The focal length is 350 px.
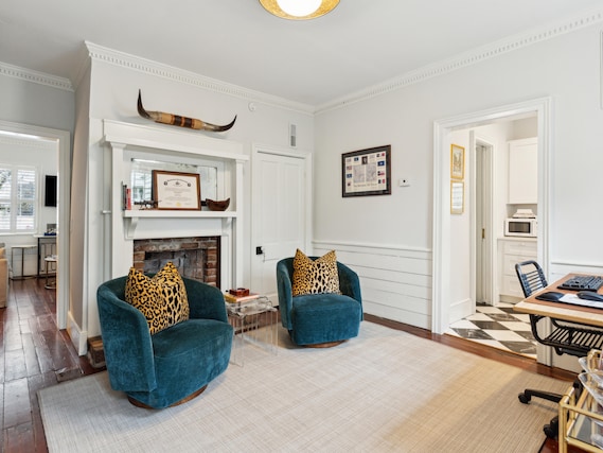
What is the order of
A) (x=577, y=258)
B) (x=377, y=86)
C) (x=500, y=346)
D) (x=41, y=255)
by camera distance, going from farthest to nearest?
1. (x=41, y=255)
2. (x=377, y=86)
3. (x=500, y=346)
4. (x=577, y=258)

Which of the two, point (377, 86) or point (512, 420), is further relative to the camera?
point (377, 86)

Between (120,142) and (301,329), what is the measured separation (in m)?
2.32

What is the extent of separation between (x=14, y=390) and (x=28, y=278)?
555cm

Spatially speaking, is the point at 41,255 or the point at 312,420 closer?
the point at 312,420

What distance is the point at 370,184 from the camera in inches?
168

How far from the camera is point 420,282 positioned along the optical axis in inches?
149

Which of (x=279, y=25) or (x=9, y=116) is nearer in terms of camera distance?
(x=279, y=25)

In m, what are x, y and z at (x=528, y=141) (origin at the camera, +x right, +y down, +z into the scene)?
(3.09, -1.16, 4.75)

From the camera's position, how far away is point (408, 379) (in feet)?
8.55

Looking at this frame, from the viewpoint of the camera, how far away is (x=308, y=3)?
2.24m

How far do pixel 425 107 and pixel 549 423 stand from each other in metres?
2.96

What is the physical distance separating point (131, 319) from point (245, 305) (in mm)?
1166

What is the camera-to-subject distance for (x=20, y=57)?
3249 millimetres

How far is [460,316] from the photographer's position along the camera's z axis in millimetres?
4155

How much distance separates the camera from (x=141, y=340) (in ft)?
6.60

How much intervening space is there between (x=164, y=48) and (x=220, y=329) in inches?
102

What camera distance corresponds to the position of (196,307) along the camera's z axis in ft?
8.97

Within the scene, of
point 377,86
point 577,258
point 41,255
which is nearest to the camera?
point 577,258

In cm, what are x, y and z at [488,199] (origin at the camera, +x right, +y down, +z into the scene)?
(257, -37, 480)

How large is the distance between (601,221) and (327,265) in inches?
88.4

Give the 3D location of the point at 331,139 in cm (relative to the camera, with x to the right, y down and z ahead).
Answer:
(41, -120, 476)

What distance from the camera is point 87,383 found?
2531 mm
